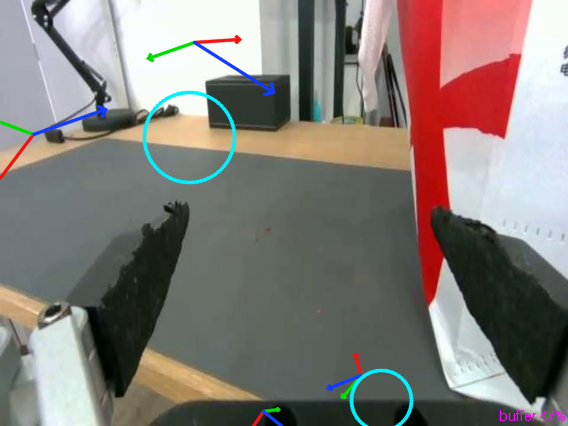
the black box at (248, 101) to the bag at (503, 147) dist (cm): 65.5
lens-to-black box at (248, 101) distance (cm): 75.0
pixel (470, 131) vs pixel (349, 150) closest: pixel (470, 131)
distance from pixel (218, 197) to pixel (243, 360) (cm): 26.5
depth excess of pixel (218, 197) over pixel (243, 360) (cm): 23.0
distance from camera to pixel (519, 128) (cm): 15.8
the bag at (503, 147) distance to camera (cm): 16.5
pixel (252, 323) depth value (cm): 26.7
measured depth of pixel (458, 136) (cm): 18.2
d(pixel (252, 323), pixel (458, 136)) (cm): 19.9
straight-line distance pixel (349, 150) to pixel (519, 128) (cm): 46.6
